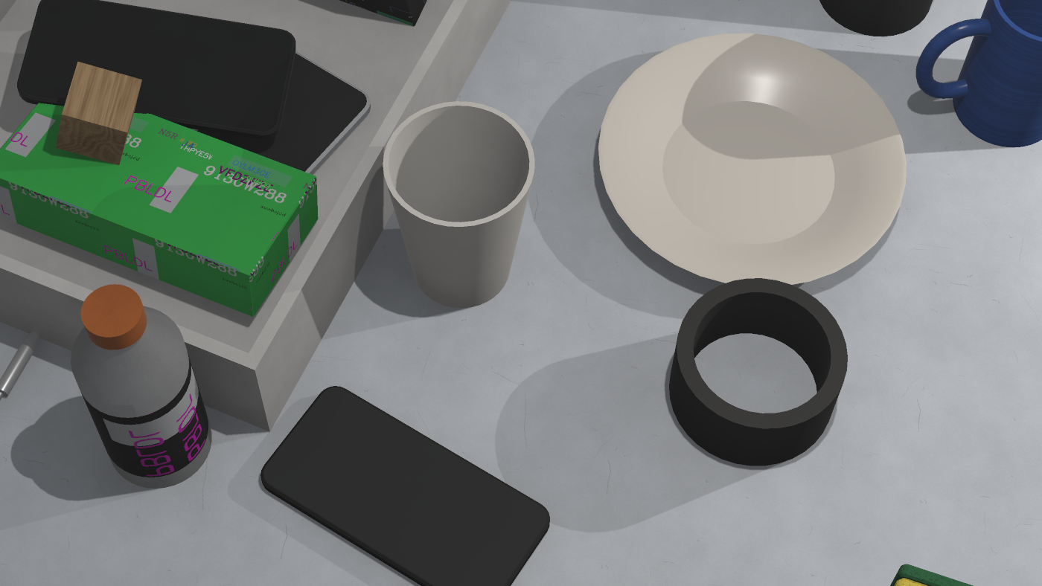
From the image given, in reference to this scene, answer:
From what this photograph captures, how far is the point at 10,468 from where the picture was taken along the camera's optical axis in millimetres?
990

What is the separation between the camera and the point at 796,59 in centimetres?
112.0

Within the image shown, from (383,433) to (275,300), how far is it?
0.364 feet

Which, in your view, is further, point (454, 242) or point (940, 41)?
point (940, 41)

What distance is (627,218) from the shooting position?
1054 mm

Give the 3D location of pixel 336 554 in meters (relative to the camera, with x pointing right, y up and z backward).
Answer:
(-0.101, -0.142, -0.967)

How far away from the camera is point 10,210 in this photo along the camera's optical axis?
104.2cm

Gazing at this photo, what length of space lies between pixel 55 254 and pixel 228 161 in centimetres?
12.0

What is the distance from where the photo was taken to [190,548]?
0.967 metres

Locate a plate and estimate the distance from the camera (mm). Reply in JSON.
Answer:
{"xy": [752, 159], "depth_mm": 1098}

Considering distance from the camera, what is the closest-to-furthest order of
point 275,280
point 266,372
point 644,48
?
point 266,372
point 275,280
point 644,48

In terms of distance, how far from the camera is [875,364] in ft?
3.383

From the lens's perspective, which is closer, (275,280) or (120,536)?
(120,536)

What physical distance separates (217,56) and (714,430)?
0.378 metres

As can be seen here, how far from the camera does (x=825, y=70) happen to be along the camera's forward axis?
3.658 feet

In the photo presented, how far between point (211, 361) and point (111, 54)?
23.1cm

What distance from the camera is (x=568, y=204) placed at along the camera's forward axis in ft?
3.555

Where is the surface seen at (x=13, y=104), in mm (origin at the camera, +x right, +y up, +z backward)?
(-317, 118, -1111)
